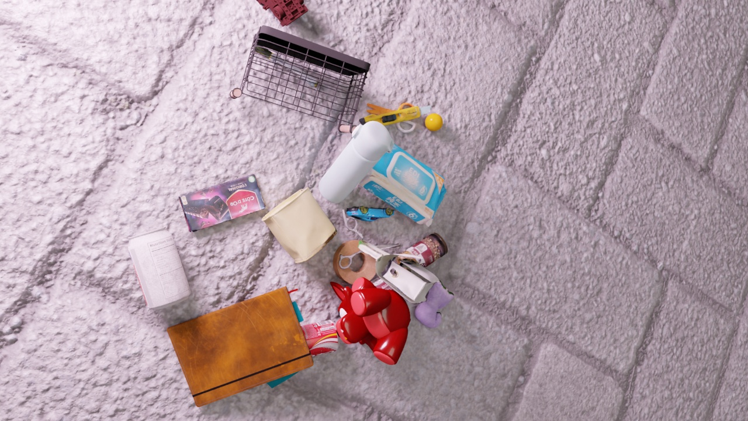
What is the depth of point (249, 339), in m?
1.009
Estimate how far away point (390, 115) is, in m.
1.179
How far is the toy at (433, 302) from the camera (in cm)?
120.3
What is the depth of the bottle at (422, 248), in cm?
118.0
